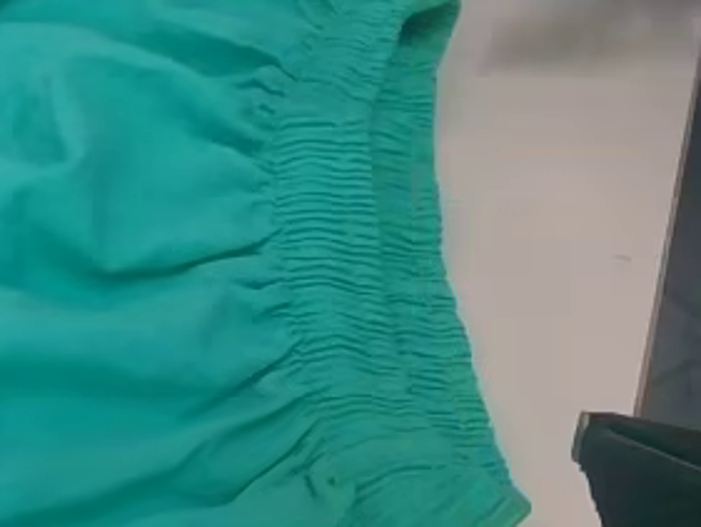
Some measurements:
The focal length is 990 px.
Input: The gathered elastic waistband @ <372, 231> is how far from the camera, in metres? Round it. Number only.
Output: 0.26
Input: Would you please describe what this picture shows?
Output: A teal-green garment with a gathered elastic waistband lies on a pale surface, with a dark object at the lower right corner and a dark grey area along the right edge.
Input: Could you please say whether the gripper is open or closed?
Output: I can't tell, because only one dark part that may belong to the gripper is visible at the lower right.
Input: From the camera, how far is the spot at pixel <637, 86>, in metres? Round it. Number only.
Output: 0.35
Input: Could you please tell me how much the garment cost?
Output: I can't tell from the photo.
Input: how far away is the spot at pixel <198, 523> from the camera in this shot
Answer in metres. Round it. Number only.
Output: 0.19
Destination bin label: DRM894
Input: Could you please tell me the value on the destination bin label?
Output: The destination bin label is DRM894.
